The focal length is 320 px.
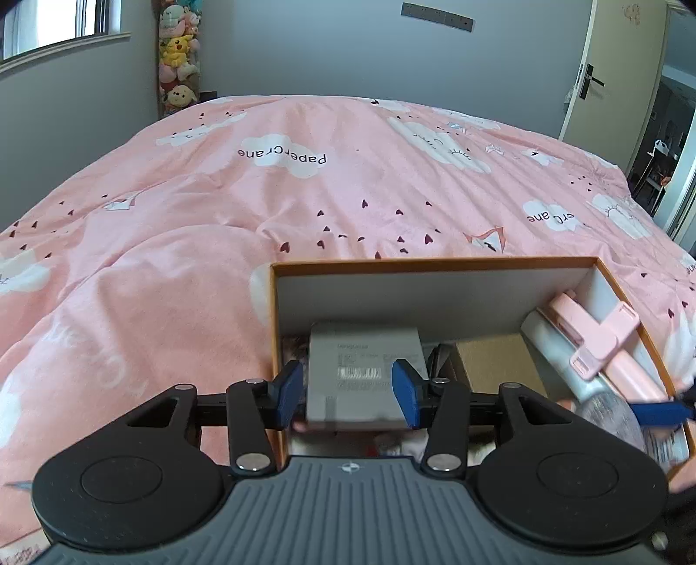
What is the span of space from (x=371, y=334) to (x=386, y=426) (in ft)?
0.226

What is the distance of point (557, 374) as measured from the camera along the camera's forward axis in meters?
0.249

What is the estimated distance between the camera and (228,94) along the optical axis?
5.382 feet

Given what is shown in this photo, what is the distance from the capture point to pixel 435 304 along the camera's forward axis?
0.823 ft

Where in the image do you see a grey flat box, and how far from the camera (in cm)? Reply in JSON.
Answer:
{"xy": [363, 370], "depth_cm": 21.1}

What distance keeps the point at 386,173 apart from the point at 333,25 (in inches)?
61.24

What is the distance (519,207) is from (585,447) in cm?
59.6

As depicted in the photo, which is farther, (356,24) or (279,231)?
(356,24)

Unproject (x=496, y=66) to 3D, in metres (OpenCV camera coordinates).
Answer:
(0.878, -1.340, 1.456)

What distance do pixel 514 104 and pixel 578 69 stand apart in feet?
1.896

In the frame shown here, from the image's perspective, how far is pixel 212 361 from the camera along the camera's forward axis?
0.687ft

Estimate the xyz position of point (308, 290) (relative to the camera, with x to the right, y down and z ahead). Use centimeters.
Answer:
(-2.7, 0.0, 21.4)

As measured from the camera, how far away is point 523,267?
0.764 feet

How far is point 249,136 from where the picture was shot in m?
0.548

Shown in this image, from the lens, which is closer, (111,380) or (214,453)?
(111,380)

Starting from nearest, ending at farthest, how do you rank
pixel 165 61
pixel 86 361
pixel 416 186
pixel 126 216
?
pixel 86 361 < pixel 126 216 < pixel 416 186 < pixel 165 61

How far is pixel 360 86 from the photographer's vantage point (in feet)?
5.335

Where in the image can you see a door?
(618, 74)

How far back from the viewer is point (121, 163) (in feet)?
1.630
